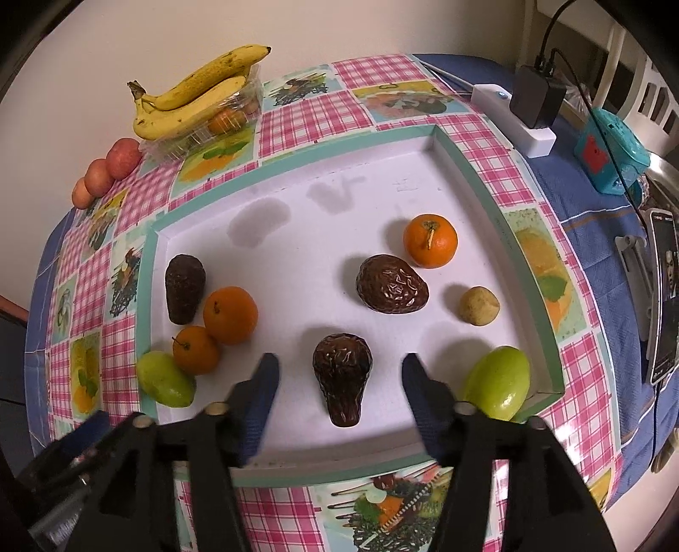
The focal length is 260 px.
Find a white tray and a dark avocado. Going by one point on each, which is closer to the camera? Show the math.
White tray: pixel (293, 170), depth ≈ 20.4 cm
Dark avocado: pixel (343, 373), depth ≈ 13.3 cm
Depths: 13.3 < 20.4
Closer: dark avocado
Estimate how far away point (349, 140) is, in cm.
18.9
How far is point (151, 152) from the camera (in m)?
0.255
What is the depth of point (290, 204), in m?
0.209
